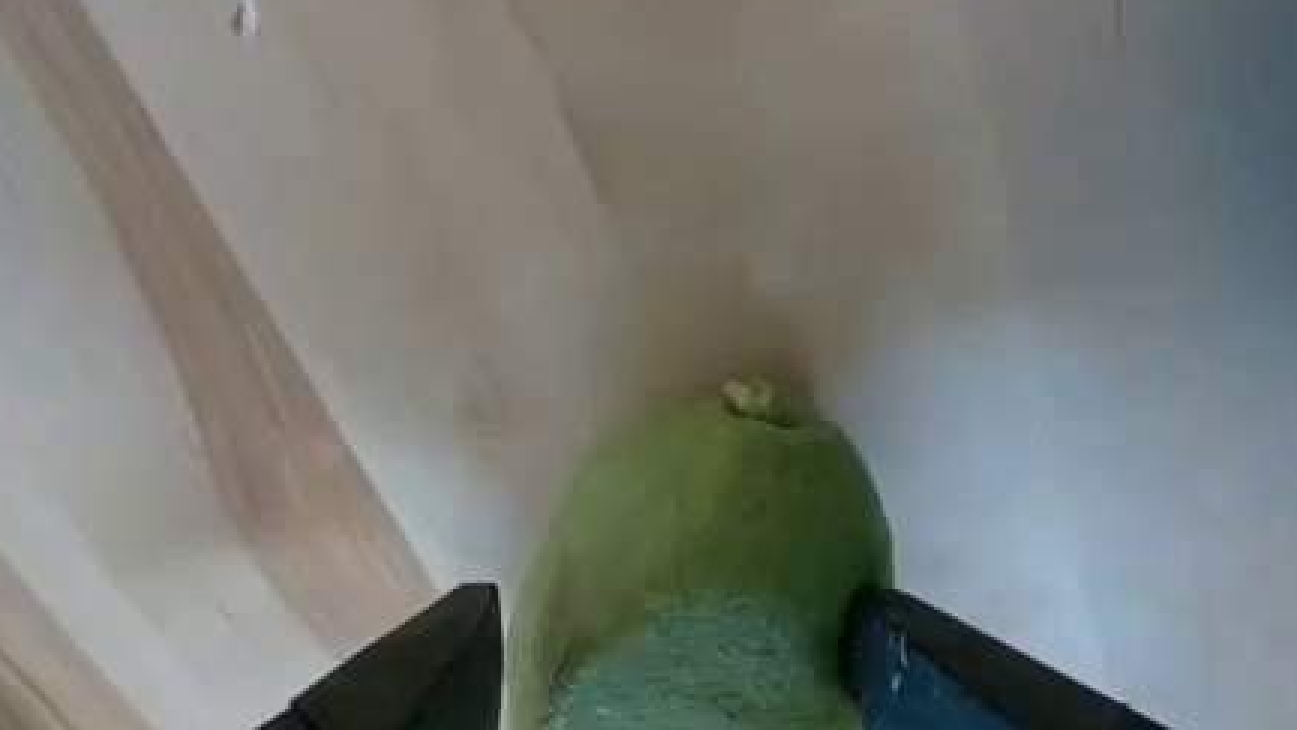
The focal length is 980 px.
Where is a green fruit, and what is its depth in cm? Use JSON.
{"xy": [695, 617], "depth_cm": 10.0}
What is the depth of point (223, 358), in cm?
12.1
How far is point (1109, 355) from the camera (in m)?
0.116
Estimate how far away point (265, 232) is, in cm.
11.3
